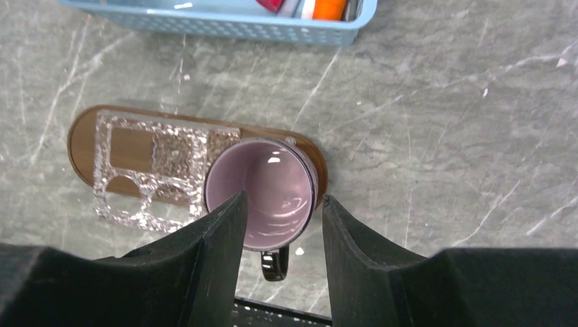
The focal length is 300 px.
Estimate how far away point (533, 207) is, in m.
0.31
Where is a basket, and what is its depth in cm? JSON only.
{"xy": [145, 15], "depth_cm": 26.8}
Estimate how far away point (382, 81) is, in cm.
31.8
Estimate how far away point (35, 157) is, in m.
0.39
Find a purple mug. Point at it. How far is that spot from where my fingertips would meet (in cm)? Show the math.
Where the fingertips would meet: pixel (282, 199), depth ≈ 14.9 cm
Purple mug: pixel (262, 167), depth ≈ 30.8 cm
Forward = object depth - fingertip depth = 30.8 - 14.9 = 15.9 cm
Right of the fingertips ≈ -2.8 cm
Down from the fingertips ≈ -1.3 cm
Distance = √(forward² + right² + down²) = √(15.9² + (-2.8)² + (-1.3)²) = 16.2 cm
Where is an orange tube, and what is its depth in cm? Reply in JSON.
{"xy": [328, 13], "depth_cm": 29.1}
